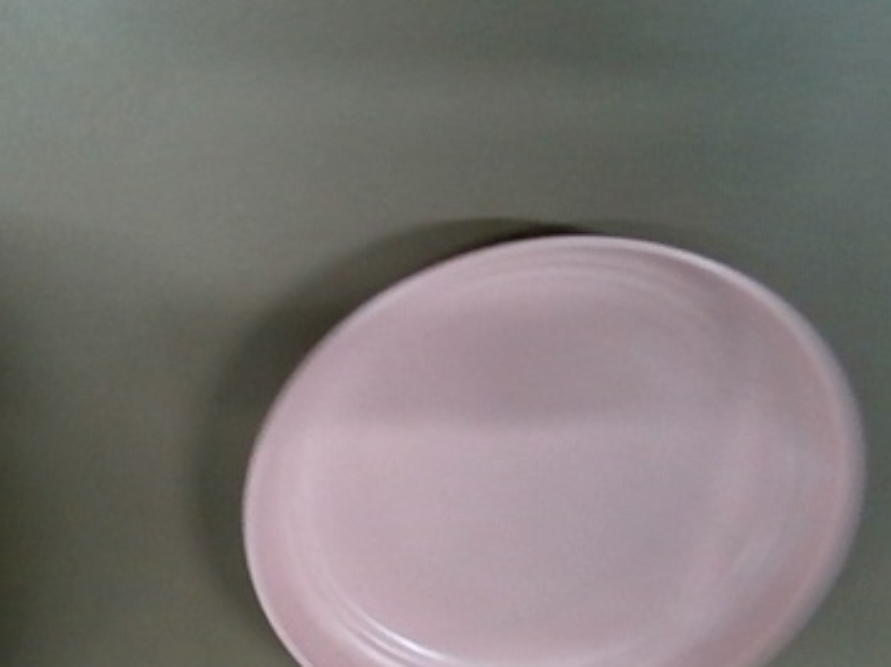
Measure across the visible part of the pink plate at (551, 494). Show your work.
Real span ≈ 20.2 cm
Opposite edges: (247, 538), (860, 445)
Span in pixels = √((860 − 247)² + (538 − 445)²) = 620 px
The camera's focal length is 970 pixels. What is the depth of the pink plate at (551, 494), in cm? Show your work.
Distance from the camera = focal length × real span ÷ span in pixels = 970 × 20.2 ÷ 620 = 31.6 cm
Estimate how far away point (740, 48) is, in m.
0.271
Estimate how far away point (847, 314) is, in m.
0.309
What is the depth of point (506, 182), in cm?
28.9
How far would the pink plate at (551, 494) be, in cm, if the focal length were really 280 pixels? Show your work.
Distance from the camera = focal length × real span ÷ span in pixels = 280 × 20.2 ÷ 620 = 9.1 cm
